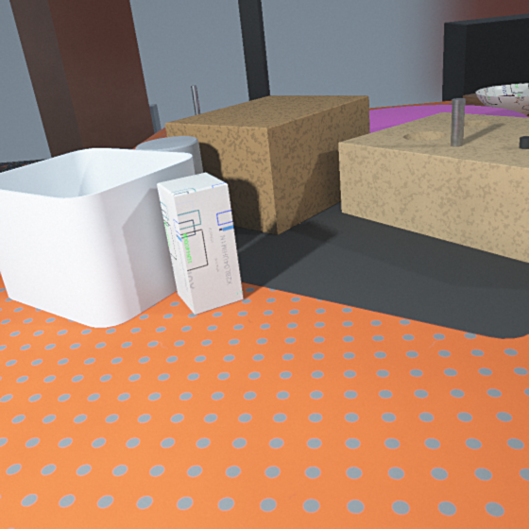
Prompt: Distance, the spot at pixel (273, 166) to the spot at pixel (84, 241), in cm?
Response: 14.6 cm

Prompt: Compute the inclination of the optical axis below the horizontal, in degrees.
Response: 24 deg

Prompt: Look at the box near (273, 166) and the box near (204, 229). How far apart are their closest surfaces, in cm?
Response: 7.4 cm

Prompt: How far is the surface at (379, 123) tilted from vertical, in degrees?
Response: 77 deg

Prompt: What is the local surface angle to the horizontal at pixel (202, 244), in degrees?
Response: 90 deg

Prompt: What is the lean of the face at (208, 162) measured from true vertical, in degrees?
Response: 0 deg

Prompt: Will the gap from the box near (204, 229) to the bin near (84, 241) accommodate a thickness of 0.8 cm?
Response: nope

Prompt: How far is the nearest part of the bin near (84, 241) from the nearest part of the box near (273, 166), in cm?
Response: 5.7 cm

